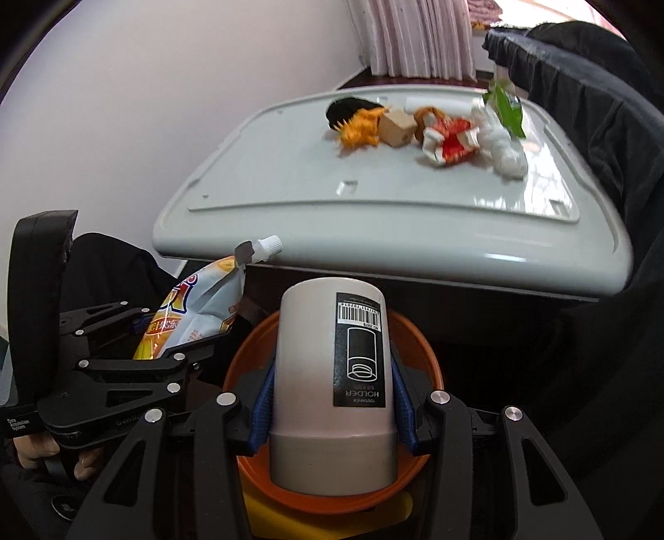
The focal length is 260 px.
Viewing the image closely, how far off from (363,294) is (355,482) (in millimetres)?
66

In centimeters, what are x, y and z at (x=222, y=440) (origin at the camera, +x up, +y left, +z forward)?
(-4.2, 3.1, 5.7)

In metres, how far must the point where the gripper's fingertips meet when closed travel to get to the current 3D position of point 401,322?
0.141

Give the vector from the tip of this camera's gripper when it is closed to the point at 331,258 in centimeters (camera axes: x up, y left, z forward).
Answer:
(6.1, 0.4, 8.7)

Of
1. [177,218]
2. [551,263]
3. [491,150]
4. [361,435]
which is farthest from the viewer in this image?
[177,218]

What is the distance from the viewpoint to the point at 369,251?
0.202 metres

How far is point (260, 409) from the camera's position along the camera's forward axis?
0.075 meters

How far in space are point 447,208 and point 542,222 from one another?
9.8 centimetres

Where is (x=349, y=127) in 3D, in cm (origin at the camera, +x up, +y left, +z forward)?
(20.1, -1.8, 27.5)

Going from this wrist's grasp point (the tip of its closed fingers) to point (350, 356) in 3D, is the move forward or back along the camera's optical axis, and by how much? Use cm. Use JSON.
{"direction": "back", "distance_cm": 4.9}

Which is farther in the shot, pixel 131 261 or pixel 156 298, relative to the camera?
pixel 156 298

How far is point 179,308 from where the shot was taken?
14.3 cm

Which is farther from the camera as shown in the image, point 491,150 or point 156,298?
point 156,298

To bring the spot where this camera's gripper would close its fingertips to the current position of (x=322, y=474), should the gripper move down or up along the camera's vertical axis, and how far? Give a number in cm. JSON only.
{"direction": "down", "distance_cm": 2.2}

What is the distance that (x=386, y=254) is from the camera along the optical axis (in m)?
0.198

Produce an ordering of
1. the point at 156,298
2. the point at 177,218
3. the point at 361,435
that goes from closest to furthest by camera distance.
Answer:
the point at 361,435 → the point at 156,298 → the point at 177,218

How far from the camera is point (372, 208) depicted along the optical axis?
0.229 metres

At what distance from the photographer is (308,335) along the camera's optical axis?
8.4 cm

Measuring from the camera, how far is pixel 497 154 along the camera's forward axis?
7.97 inches

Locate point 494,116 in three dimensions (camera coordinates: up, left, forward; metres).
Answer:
(0.187, -0.173, 0.191)

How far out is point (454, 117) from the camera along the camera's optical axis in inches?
11.74

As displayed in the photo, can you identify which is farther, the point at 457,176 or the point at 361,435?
the point at 457,176

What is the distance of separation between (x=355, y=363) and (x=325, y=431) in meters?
0.024

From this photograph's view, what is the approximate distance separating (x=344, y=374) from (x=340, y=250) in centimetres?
14.6

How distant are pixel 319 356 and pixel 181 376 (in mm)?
87

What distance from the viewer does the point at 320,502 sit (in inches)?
7.36

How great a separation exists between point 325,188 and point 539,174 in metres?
0.256
